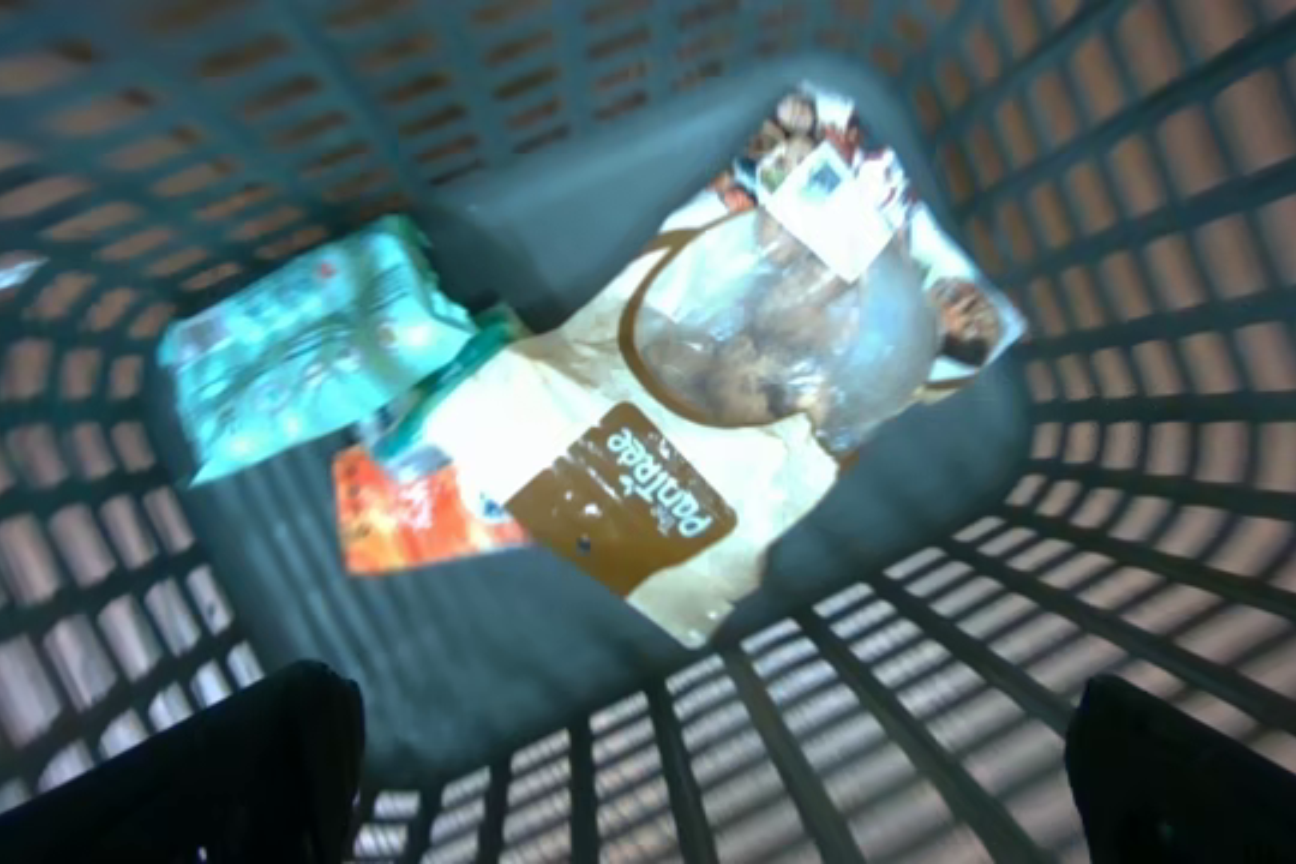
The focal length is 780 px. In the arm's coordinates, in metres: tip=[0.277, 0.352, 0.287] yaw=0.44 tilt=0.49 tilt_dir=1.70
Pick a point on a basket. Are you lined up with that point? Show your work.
Basket: at (1172, 514)
Spot straight below the gripper: (617, 521)
Gap right in the picture ≈ 0.194 m
Gap up in the picture ≈ 0.007 m
Picture right, in the arm's axes = (cos(yaw), sin(yaw)) = (cos(0.44), sin(0.44)) = (0.905, 0.426)
Picture up, in the arm's axes = (-sin(yaw), cos(yaw)) = (-0.426, 0.905)
Move = gap right · picture right + gap up · picture up = 0.194 · (0.905, 0.426) + 0.007 · (-0.426, 0.905) = (0.173, 0.089) m
Target = tip + move = (0.277, 0.352) + (0.173, 0.089) = (0.450, 0.441) m
Distance to move = √(0.173² + 0.089²) = 0.195 m
Lined up (within 0.02 m)? 0.195 ≥ 0.02, so no
